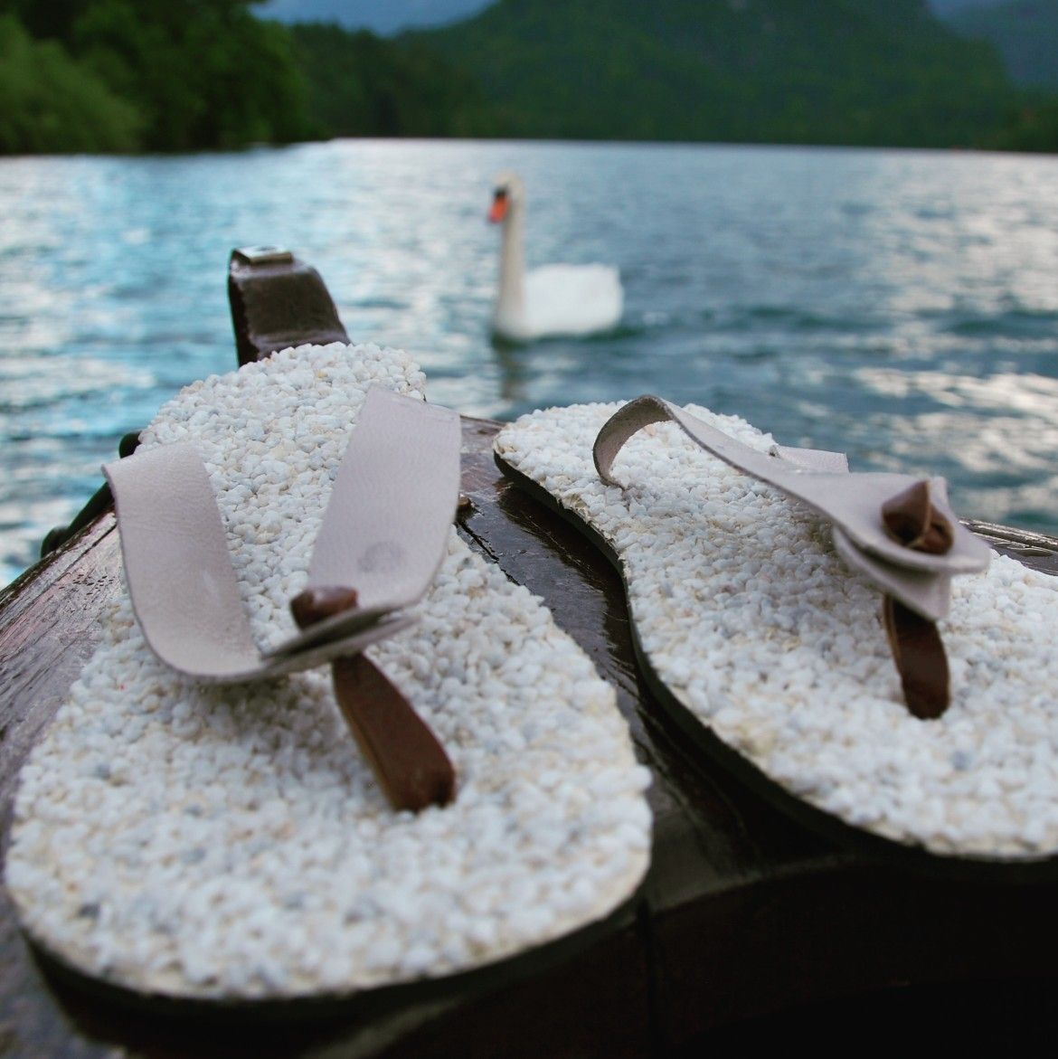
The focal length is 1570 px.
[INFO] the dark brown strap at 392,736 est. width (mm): 12
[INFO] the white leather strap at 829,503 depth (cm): 29.8
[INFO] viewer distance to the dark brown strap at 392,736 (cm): 26.8
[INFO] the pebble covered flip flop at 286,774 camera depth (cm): 27.5
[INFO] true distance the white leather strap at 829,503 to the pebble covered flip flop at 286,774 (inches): 4.4
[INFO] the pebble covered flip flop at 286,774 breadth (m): 0.101
